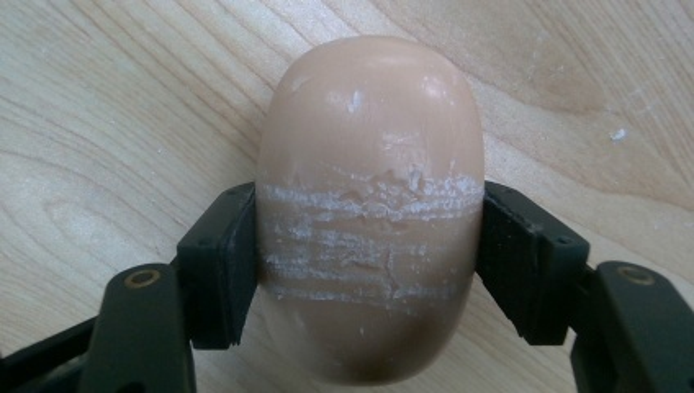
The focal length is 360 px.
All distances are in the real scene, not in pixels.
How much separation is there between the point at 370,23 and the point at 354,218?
60 millimetres

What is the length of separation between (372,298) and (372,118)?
3.7cm

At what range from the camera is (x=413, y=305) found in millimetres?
76

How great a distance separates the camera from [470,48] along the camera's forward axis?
102 millimetres

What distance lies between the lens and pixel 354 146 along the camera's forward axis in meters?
0.068

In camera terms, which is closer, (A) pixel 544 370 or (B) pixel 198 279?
(B) pixel 198 279

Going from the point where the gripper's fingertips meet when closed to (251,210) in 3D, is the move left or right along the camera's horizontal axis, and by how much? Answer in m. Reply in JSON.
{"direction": "left", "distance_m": 0.029}

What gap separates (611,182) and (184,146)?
5.18 inches

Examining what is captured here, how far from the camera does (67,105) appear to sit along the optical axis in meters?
0.095

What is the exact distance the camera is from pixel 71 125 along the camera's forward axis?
96 millimetres

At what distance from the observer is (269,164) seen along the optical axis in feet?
0.240

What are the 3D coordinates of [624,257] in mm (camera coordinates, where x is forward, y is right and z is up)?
(119, 93, -21)

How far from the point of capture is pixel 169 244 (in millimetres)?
104

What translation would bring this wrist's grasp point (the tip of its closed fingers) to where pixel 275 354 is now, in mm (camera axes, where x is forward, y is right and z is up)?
(0, -31, -44)

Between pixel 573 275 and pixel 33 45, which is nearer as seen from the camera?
pixel 573 275

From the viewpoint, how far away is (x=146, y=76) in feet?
0.315

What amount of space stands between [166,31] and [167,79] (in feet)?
0.040

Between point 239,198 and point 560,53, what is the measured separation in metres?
0.100

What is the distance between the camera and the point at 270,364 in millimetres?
113

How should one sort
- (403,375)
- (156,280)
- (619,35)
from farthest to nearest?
(619,35) → (403,375) → (156,280)

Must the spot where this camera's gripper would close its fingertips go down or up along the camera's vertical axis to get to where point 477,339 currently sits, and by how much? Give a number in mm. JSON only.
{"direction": "down", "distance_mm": 42}

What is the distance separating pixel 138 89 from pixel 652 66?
0.150 m

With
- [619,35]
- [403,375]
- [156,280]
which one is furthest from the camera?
[619,35]

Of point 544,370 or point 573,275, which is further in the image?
point 544,370

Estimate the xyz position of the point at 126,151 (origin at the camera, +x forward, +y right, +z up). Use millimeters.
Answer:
(99, -61, 12)

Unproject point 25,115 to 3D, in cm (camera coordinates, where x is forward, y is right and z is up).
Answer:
(9.5, -8.6, 2.2)

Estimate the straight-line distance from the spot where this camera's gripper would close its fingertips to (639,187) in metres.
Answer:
0.086
